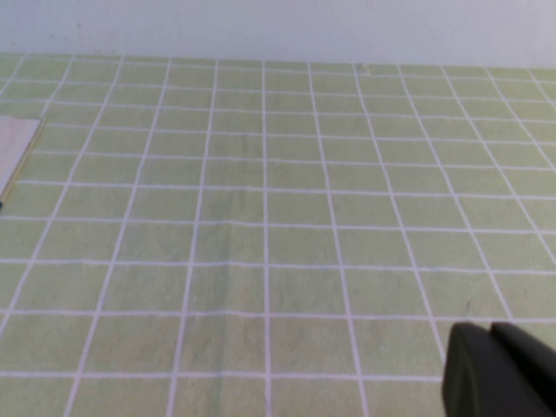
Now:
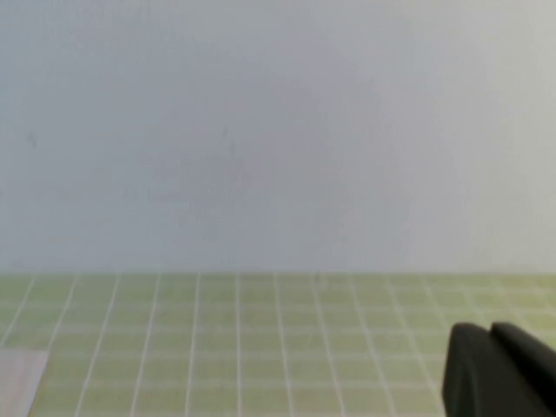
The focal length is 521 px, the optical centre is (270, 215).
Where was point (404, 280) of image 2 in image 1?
[463, 72]
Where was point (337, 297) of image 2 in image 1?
[384, 85]
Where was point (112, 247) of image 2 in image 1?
[113, 25]
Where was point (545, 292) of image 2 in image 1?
out of view
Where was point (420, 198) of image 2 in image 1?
out of view
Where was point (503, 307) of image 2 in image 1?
out of view
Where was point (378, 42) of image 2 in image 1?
out of view
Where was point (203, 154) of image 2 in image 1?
out of view
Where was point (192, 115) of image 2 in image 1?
out of view
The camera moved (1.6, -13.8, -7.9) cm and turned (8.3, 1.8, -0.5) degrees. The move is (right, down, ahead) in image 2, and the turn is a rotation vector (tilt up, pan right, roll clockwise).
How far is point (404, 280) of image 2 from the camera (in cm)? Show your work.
Same point in image 1: (463, 72)
Lens distortion: small
Corrected for the turn = (463, 72) rotated by (-8.3, -1.8, 0.5) degrees = (440, 153)
Disparity in y = 153 − 280 = -127 px
Pixels from centre = 153 − 215 = -62 px
Depth = (focal length × move down − pixels from centre × move ahead) / disparity = (521 × (-13.8) − (-62) × (-7.9)) / (-127) = (-7189.8 − 489.8) / (-127) = -7679.6 / (-127) = 60.5 cm
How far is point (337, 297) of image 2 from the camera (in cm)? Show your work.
Same point in image 1: (384, 85)
Lens distortion: small
Corrected for the turn = (384, 85) rotated by (-8.3, -1.8, 0.5) degrees = (365, 164)
Disparity in y = 164 − 297 = -133 px
Pixels from centre = 164 − 215 = -51 px
Depth = (focal length × move down − pixels from centre × move ahead) / disparity = (521 × (-13.8) − (-51) × (-7.9)) / (-133) = (-7189.8 − 402.9) / (-133) = -7592.7 / (-133) = 57.1 cm
